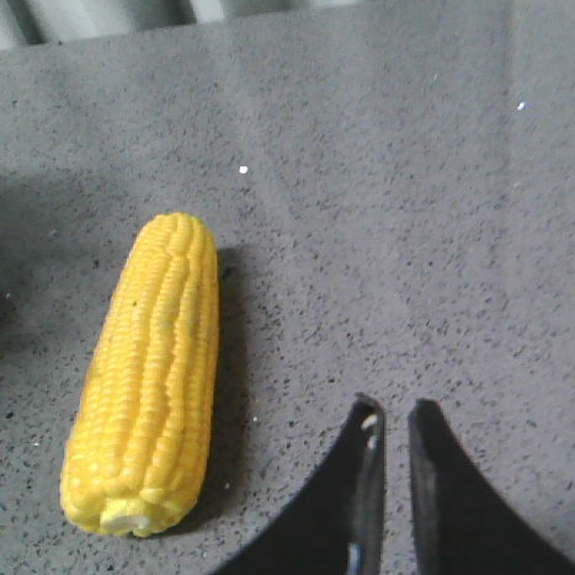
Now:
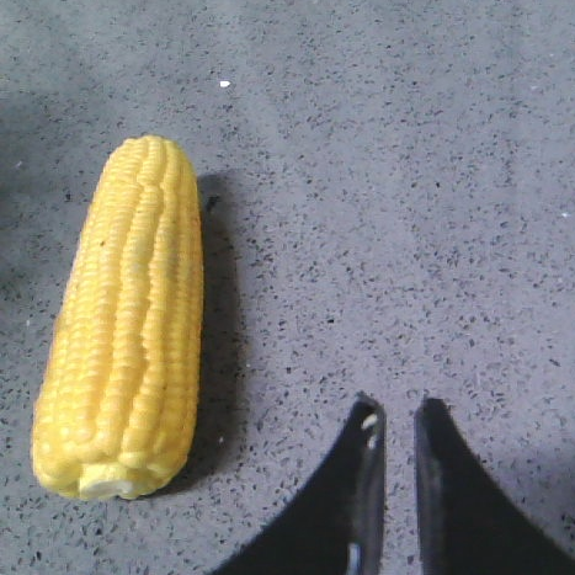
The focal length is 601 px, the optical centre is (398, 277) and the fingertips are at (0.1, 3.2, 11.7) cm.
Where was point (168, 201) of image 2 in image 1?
[192, 269]
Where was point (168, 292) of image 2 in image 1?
[189, 348]
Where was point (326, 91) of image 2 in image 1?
[334, 180]
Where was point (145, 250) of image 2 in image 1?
[172, 311]
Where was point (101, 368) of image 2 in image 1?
[129, 412]
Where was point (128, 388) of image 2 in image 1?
[152, 430]
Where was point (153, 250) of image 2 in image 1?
[178, 311]
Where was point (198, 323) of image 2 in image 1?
[213, 377]
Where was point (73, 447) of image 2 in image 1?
[101, 481]
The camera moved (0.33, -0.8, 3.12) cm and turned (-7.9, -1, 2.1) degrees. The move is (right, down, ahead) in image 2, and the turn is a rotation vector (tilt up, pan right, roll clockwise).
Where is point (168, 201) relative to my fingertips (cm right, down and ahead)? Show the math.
In image 1: (192, 269)
Lens distortion: small
With the camera's turn undone = (192, 269) rotated by (7.9, 1, -2.1) degrees = (200, 193)
Disparity in x = 200 - 168 = 32 px
Pixels from centre = 200 - 398 = -198 px
Depth = (focal length * move right - pixels from centre * move ahead) / disparity = (601 * 0.33 - (-198) * 3.12) / 32 = (198.33 - (-617.76)) / 32 = 816.09 / 32 = 25.5 cm
Right of the camera = (x - centre x) * depth / focal length = (168 - 398) * 25.5 / 601 = -9.8 cm
Down from the camera = (y - centre y) * depth / focal length = (201 - 277) * 25.5 / 601 = -3.2 cm
Offset = (right, down, depth) - fingertips = (-9.8, -3.2, 25.5) - (0.1, 3.2, 11.7) = (-9.9, -6.4, 13.8) cm
Between the fingers? no
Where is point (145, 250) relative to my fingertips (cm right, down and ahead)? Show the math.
In image 1: (172, 311)
Lens distortion: small
With the camera's turn undone = (172, 311) rotated by (7.9, 1, -2.1) degrees = (184, 236)
Disparity in x = 184 - 145 = 39 px
Pixels from centre = 184 - 398 = -214 px
Depth = (focal length * move right - pixels from centre * move ahead) / disparity = (601 * 0.33 - (-214) * 3.12) / 39 = (198.33 - (-667.68)) / 39 = 866.01 / 39 = 22.2 cm
Right of the camera = (x - centre x) * depth / focal length = (145 - 398) * 22.2 / 601 = -9.3 cm
Down from the camera = (y - centre y) * depth / focal length = (250 - 277) * 22.2 / 601 = -1.0 cm
Offset = (right, down, depth) - fingertips = (-9.3, -1.0, 22.2) - (0.1, 3.2, 11.7) = (-9.4, -4.2, 10.5) cm
Between the fingers? no
